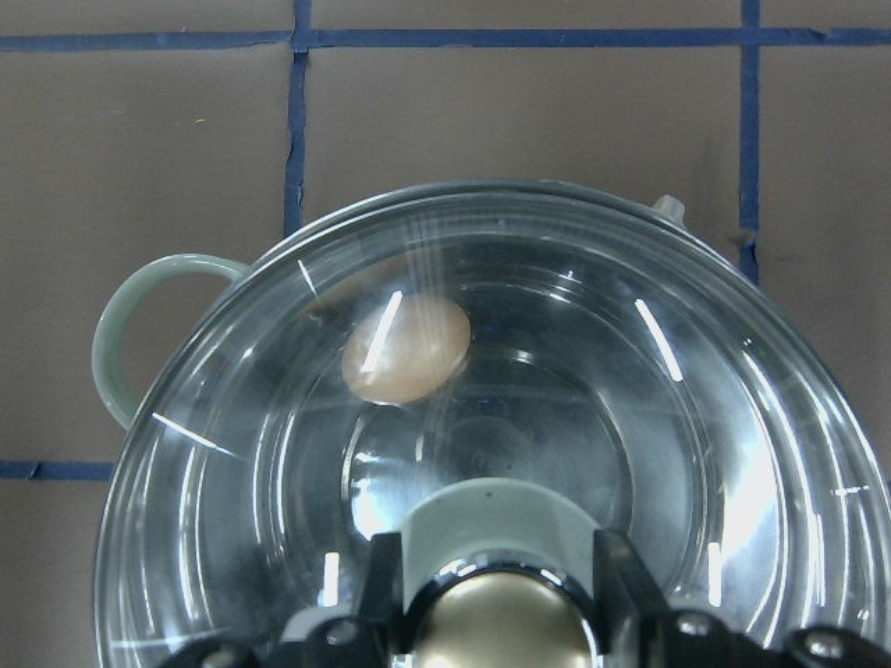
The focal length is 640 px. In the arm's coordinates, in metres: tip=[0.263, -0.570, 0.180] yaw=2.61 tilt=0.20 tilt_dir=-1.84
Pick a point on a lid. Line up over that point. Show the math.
Lid: pixel (543, 334)
Going straight down, the gripper lands at: (497, 571)
Error right in the image: about 0.022 m
Error up in the image: about 0.069 m
Image right, in the arm's axes = (cos(yaw), sin(yaw)) = (cos(2.61), sin(2.61)) = (-0.862, 0.507)
Image up, in the arm's axes = (-sin(yaw), cos(yaw)) = (-0.507, -0.862)
Move = error right * image right + error up * image up = 0.022 * (-0.862, 0.507) + 0.069 * (-0.507, -0.862) = (-0.054, -0.048) m
Goal = tip + move = (0.263, -0.570) + (-0.054, -0.048) = (0.209, -0.618) m
Distance to move = sqrt((-0.054)^2 + (-0.048)^2) = 0.072 m
Already lined up (within 0.02 m)? 0.072 >= 0.02, so no
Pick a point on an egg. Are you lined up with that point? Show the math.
Egg: pixel (407, 348)
Going straight down, the gripper lands at: (497, 571)
Error right in the image: about -0.034 m
Error up in the image: about 0.064 m
Image right, in the arm's axes = (cos(yaw), sin(yaw)) = (cos(2.61), sin(2.61)) = (-0.862, 0.507)
Image up, in the arm's axes = (-sin(yaw), cos(yaw)) = (-0.507, -0.862)
Move = error right * image right + error up * image up = -0.034 * (-0.862, 0.507) + 0.064 * (-0.507, -0.862) = (-0.003, -0.072) m
Goal = tip + move = (0.263, -0.570) + (-0.003, -0.072) = (0.260, -0.642) m
Distance to move = sqrt((-0.003)^2 + (-0.072)^2) = 0.072 m
Lined up (within 0.02 m)? 0.072 >= 0.02, so no
